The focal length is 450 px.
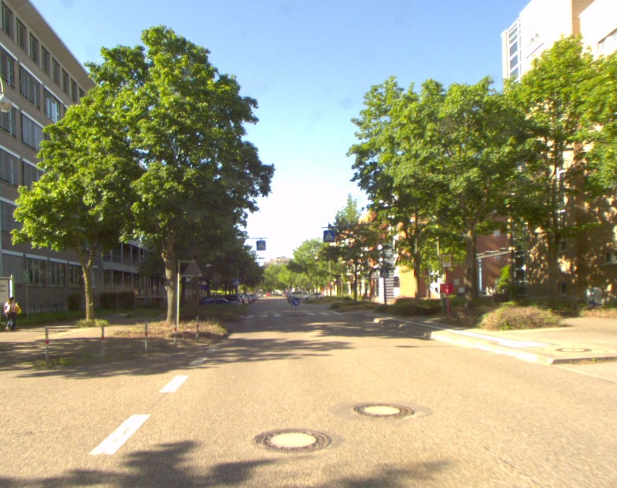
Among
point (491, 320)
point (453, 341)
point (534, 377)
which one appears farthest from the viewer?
point (491, 320)

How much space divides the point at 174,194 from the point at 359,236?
82.9 feet

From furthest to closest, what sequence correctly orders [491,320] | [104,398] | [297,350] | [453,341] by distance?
1. [491,320]
2. [453,341]
3. [297,350]
4. [104,398]

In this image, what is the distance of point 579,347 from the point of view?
12126 mm

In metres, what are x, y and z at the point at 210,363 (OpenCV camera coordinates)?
(-2.52, 3.02, 10.96)

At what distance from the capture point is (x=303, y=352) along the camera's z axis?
505 inches

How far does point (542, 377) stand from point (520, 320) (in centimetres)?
754

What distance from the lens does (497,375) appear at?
9.45 metres

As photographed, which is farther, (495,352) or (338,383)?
(495,352)

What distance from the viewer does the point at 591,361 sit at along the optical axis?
1010cm

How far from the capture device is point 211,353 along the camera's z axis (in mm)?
13271

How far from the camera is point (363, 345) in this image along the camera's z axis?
48.5 ft

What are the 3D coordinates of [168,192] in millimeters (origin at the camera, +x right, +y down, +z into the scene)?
(-4749, -1667, 14942)

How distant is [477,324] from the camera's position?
57.4ft

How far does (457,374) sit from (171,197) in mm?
10613

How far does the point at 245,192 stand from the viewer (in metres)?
18.6

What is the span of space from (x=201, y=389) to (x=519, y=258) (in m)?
31.8

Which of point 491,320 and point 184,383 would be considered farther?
point 491,320

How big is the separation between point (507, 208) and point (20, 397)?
21503 millimetres

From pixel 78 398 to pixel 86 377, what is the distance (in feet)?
7.91

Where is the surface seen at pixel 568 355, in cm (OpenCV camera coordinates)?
(586, 261, 1092)

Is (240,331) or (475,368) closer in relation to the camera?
(475,368)

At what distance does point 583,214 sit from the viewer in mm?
28076
